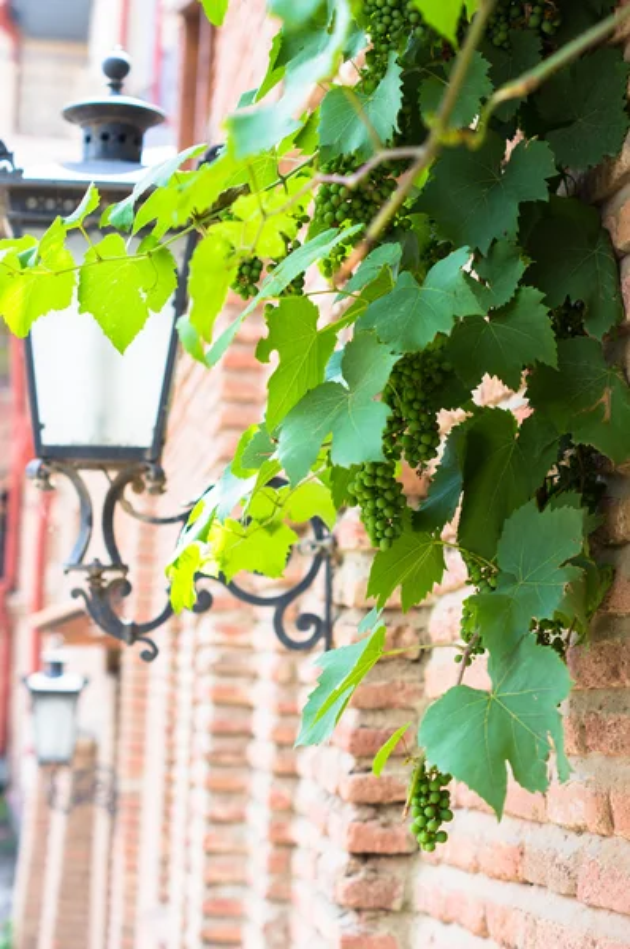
<question>What would you say the width of the green grape cluster near (415, 405) is?
[a] 0.12 meters
[b] 0.06 meters</question>
<answer>[b]</answer>
<question>How long is the green grape cluster near (415, 405) please?
[a] 0.19 meters
[b] 0.09 meters
[c] 0.28 meters
[d] 0.13 meters</question>
<answer>[d]</answer>
